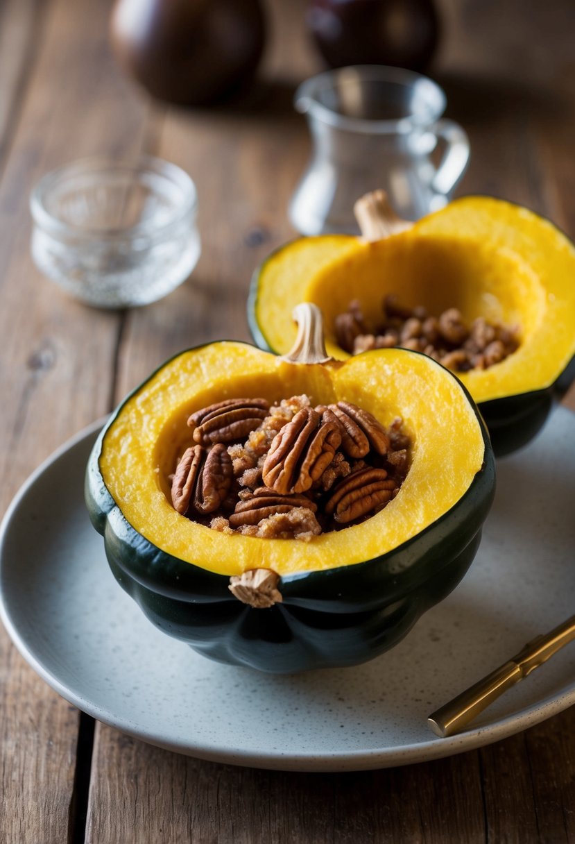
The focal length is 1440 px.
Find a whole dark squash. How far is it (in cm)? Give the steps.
Position in the image: (325, 568)
Edges: (93, 520), (491, 497)
Apparent size = sqrt((491 - 93)^2 + (520 - 497)^2) = 399 px
Actual size ≈ 12.3 cm
Depth = focal length * actual size / apparent size = 1440 * 12.3 / 399 = 44.4 cm
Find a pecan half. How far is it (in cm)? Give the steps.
Position in the image: (266, 507)
Edges: (229, 516), (313, 501)
Apparent size = sqrt((313 - 229)^2 + (516 - 501)^2) = 85 px
Actual size ≈ 2.6 cm
Depth = focal length * actual size / apparent size = 1440 * 2.6 / 85 = 44.0 cm
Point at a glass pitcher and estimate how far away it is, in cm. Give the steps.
Position in the image: (374, 146)
Edges: (290, 202), (445, 100)
Apparent size = sqrt((445 - 290)^2 + (202 - 100)^2) = 186 px
Actual size ≈ 9.3 cm
Depth = focal length * actual size / apparent size = 1440 * 9.3 / 186 = 72.0 cm
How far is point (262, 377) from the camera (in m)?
0.49
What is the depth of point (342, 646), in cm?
44.5
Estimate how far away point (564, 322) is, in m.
0.53
